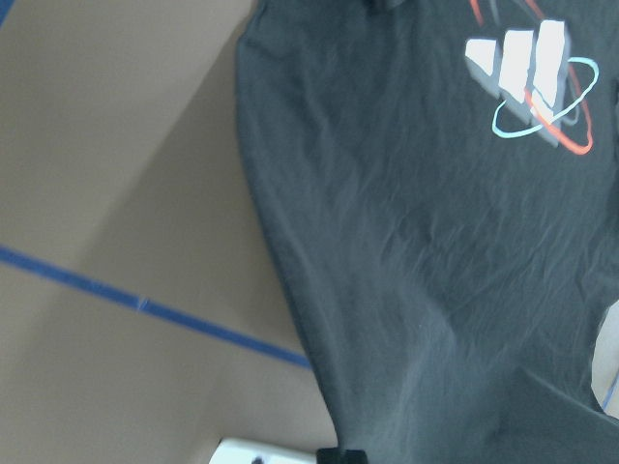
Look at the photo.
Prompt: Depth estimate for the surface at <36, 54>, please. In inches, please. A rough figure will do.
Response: Maybe 11 inches.

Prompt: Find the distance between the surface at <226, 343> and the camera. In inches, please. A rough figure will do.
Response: Approximately 15 inches.

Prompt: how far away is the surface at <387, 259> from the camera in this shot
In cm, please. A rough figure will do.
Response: 41 centimeters.

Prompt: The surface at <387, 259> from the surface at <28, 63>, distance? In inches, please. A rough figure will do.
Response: That's roughly 12 inches.

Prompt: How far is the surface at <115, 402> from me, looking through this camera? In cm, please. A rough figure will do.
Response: About 34 centimeters from the camera.

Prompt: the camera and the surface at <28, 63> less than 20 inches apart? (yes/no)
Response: Yes

